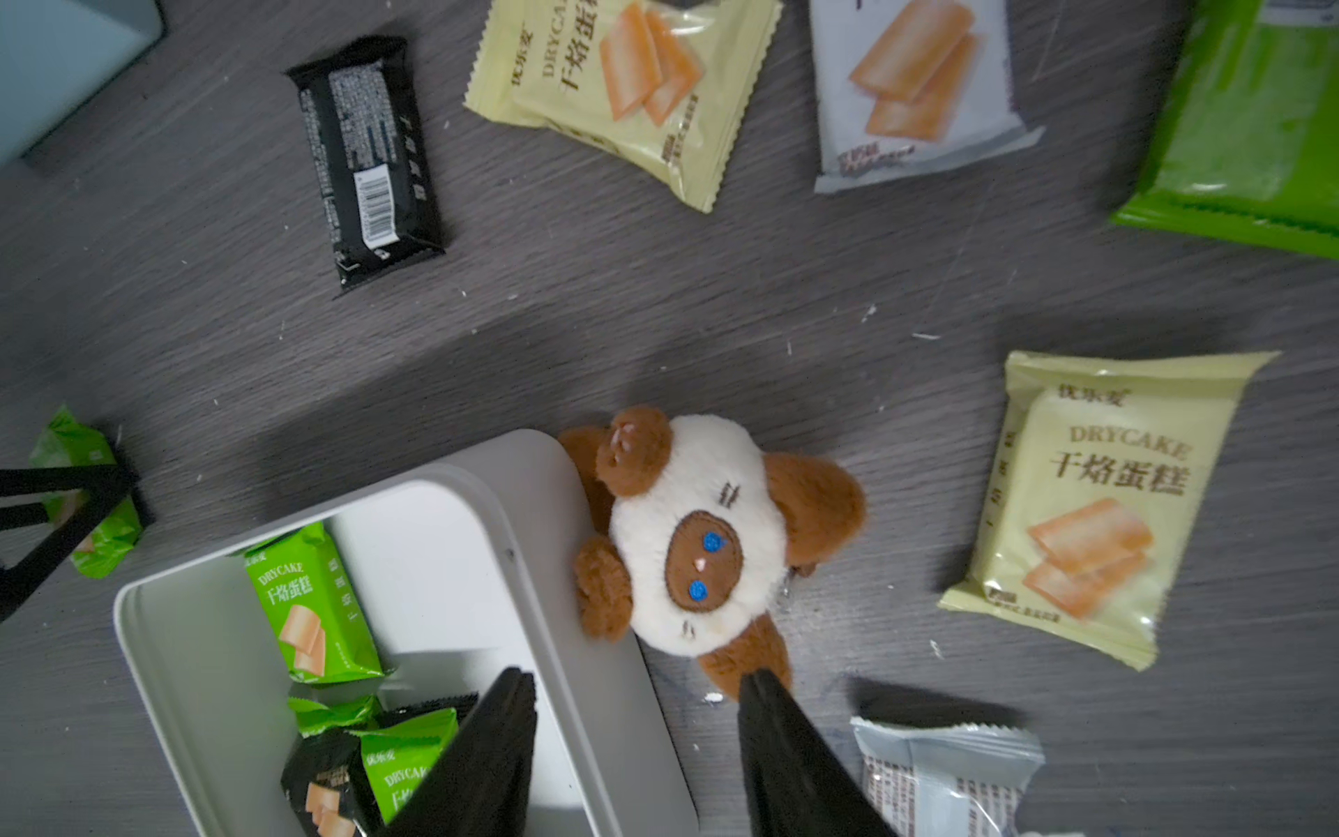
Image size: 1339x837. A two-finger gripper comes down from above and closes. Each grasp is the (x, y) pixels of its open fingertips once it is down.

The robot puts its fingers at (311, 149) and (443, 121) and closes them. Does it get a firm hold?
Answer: Yes

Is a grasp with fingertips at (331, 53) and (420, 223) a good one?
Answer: No

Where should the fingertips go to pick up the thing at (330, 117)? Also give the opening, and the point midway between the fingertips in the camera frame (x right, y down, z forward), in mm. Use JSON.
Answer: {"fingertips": [[301, 188], [481, 165]], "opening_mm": 89, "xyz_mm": [-105, -89, 185]}

